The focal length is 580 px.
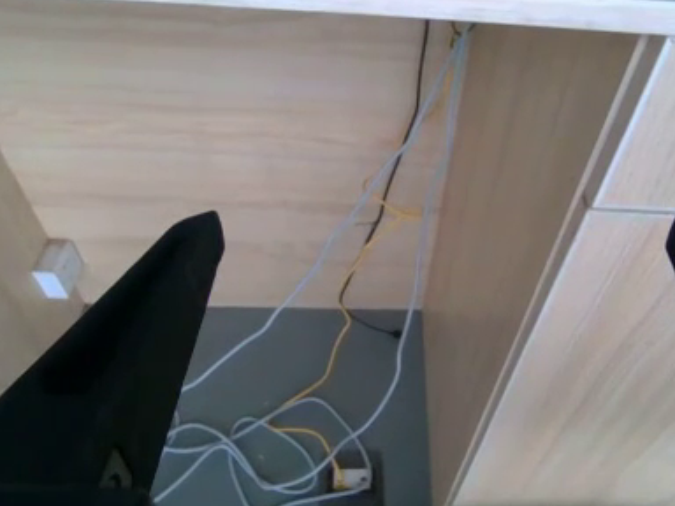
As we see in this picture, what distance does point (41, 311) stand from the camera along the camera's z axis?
1135 millimetres

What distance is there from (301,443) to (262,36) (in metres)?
0.705

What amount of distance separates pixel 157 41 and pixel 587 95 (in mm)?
660

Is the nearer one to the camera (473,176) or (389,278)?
(473,176)

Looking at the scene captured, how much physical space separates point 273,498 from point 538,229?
2.559 ft

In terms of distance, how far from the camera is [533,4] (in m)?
0.275

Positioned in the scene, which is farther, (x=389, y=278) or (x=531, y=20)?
(x=389, y=278)

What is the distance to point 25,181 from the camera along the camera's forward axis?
1.067 m

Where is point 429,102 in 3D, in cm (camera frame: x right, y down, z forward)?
(13.9, -22.0, 85.6)

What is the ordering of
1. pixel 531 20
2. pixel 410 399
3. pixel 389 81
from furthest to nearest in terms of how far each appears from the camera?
1. pixel 410 399
2. pixel 389 81
3. pixel 531 20

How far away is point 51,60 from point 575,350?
2.660ft

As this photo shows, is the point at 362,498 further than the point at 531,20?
Yes

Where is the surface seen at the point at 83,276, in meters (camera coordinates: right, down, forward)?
(-0.500, 0.049, 1.244)

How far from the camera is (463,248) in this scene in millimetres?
794

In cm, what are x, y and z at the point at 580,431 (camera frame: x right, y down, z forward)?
(27.4, 20.1, 63.1)

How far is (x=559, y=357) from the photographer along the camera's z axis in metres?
0.518

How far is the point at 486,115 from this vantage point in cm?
67.5

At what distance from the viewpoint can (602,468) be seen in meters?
0.708

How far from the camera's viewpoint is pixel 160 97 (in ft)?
3.016

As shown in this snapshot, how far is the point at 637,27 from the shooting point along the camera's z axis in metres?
0.279

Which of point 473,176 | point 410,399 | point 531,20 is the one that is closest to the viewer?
point 531,20

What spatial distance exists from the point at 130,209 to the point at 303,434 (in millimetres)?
514

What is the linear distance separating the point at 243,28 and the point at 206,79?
10.5cm
